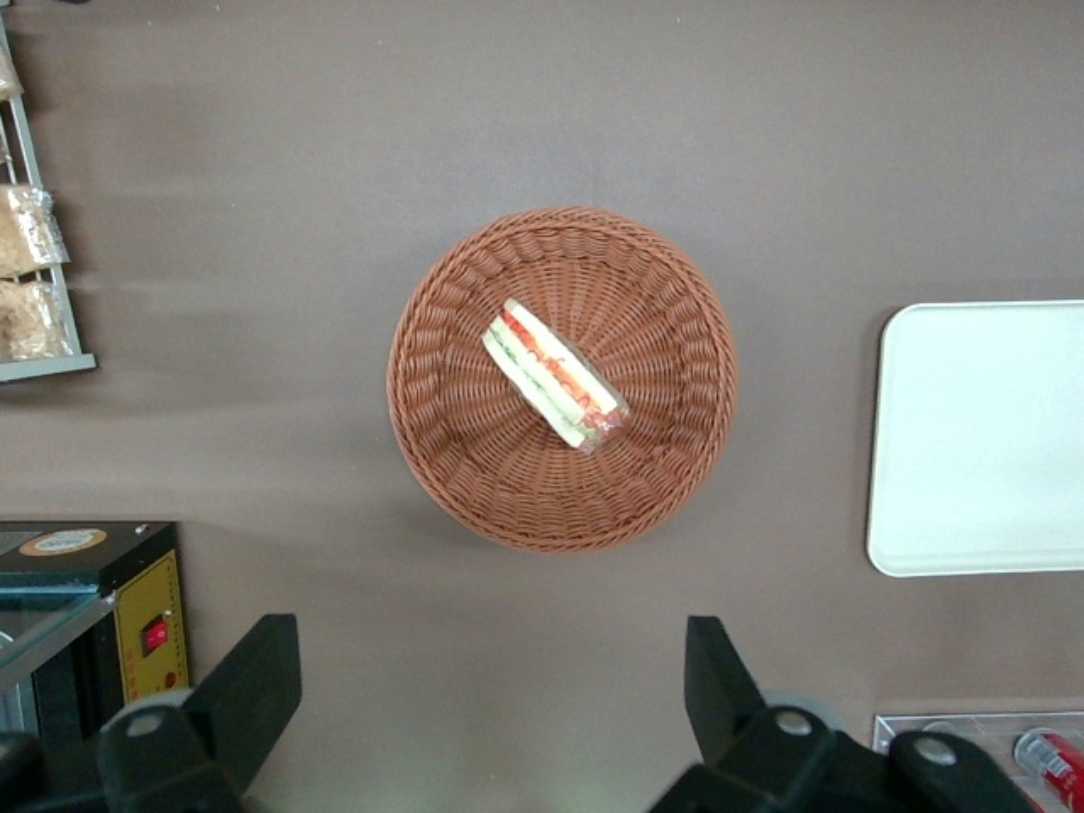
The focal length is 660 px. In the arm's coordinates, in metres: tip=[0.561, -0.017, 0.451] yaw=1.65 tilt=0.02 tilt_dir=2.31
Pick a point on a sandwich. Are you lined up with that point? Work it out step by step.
Sandwich: at (556, 375)
Spot straight below the gripper: (522, 400)
Gap right in the picture ≈ 0.027 m
Gap up in the picture ≈ 0.030 m
Picture right, in the arm's axes = (cos(yaw), sin(yaw)) = (cos(1.65), sin(1.65)) = (-0.079, 0.997)
Picture up, in the arm's axes = (-sin(yaw), cos(yaw)) = (-0.997, -0.079)
Move = gap right × picture right + gap up × picture up = 0.027 × (-0.079, 0.997) + 0.030 × (-0.997, -0.079) = (-0.032, 0.025) m
New position = tip + move = (0.561, -0.017) + (-0.032, 0.025) = (0.529, 0.008) m
Distance to move = √((-0.032)² + 0.025²) = 0.041 m
Lined up (within 0.02 m)? 0.041 ≥ 0.02, so no
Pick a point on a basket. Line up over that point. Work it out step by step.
Basket: at (441, 422)
Spot straight below the gripper: (522, 400)
Gap right in the picture ≈ -0.074 m
Gap up in the picture ≈ -0.019 m
Picture right, in the arm's axes = (cos(yaw), sin(yaw)) = (cos(1.65), sin(1.65)) = (-0.079, 0.997)
Picture up, in the arm's axes = (-sin(yaw), cos(yaw)) = (-0.997, -0.079)
Move = gap right × picture right + gap up × picture up = -0.074 × (-0.079, 0.997) + (-0.019) × (-0.997, -0.079) = (0.025, -0.072) m
New position = tip + move = (0.561, -0.017) + (0.025, -0.072) = (0.586, -0.089) m
Distance to move = √(0.025² + (-0.072)²) = 0.076 m
Lined up before moving (within 0.02 m)? 0.076 ≥ 0.02, so no
